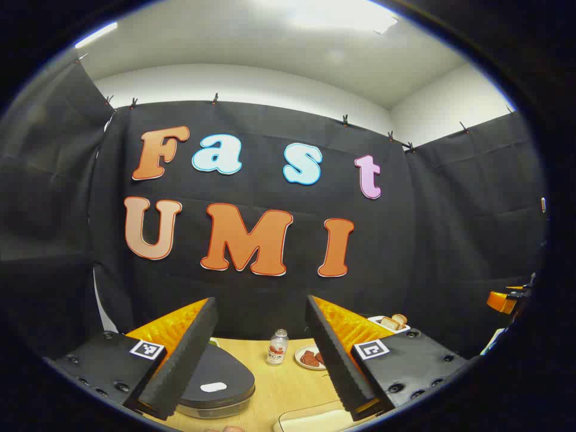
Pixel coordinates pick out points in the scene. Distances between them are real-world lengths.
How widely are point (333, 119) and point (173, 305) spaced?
1363 mm

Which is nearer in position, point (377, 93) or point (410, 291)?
point (410, 291)

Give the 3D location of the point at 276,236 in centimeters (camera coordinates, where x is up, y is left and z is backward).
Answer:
(-9.6, 4.8, -80.0)

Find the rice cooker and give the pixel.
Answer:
(216, 381)

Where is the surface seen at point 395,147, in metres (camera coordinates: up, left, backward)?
(0.477, -0.689, -0.999)

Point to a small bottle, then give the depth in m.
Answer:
(278,347), 0.522 m

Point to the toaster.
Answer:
(391, 324)

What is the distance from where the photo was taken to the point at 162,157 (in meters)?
0.726

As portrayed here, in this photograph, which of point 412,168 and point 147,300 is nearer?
point 147,300

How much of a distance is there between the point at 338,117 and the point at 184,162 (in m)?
0.971

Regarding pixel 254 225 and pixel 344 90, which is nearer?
pixel 254 225

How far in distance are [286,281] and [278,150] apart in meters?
0.673

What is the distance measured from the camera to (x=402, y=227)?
0.896m

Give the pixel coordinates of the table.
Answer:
(288,390)

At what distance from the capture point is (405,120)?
118.1 cm

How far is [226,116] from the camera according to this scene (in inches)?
31.96

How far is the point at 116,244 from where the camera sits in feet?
2.163

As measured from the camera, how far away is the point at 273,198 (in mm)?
818

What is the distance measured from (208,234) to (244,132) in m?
0.566

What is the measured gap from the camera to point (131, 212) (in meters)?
0.670

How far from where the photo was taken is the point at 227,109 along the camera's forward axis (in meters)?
0.817
